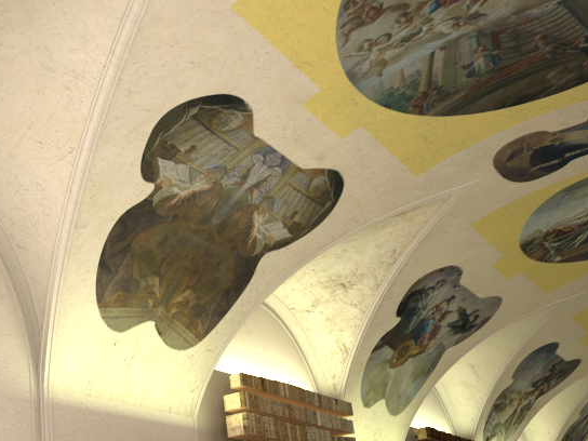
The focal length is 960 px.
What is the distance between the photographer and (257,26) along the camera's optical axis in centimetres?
1001

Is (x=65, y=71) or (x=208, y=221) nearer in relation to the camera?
(x=65, y=71)

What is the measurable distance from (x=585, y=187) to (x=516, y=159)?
2177mm

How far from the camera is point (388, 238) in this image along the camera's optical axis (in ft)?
51.4

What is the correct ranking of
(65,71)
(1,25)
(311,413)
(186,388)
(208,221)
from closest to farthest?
(1,25), (65,71), (208,221), (186,388), (311,413)

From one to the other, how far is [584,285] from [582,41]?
10408 millimetres

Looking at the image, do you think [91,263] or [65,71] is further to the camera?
[91,263]

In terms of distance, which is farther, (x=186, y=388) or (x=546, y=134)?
(x=546, y=134)

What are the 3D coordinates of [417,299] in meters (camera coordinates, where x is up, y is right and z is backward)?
(-1.45, 2.24, -17.56)

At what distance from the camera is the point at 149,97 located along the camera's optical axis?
1004cm

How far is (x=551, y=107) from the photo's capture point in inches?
525

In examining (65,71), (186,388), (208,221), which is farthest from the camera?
(186,388)

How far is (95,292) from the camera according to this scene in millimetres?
11080

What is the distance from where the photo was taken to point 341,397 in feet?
56.5

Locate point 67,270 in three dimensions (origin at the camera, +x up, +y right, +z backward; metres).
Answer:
(-0.56, -2.54, -10.59)

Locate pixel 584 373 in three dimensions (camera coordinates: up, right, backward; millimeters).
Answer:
(-4353, 8207, -27653)

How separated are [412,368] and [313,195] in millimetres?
7250

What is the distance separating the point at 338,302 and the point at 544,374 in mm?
10920

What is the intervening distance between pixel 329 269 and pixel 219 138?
542 centimetres

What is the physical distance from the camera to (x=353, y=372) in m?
17.3

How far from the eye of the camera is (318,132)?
12.1 metres

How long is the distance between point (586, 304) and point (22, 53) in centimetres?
1651

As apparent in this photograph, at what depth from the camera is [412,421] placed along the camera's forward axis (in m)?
20.3
